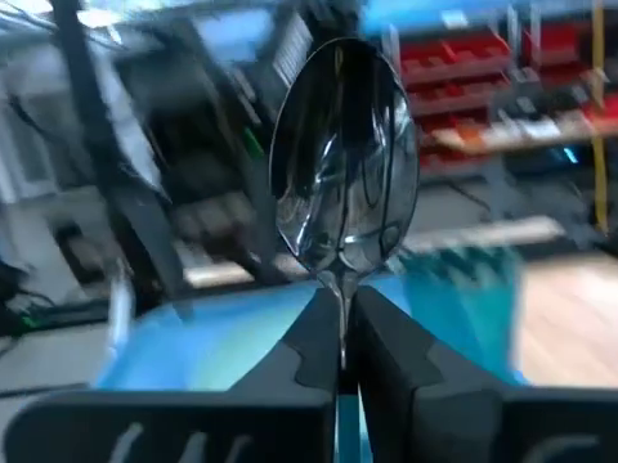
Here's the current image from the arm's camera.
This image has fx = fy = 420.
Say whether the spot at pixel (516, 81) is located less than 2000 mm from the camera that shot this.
No.
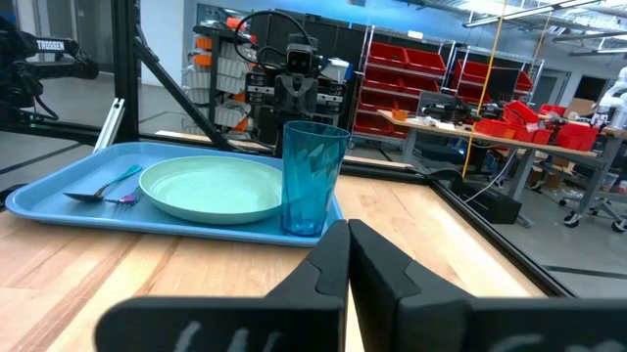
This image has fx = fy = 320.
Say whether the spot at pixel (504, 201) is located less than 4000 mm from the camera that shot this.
Yes.
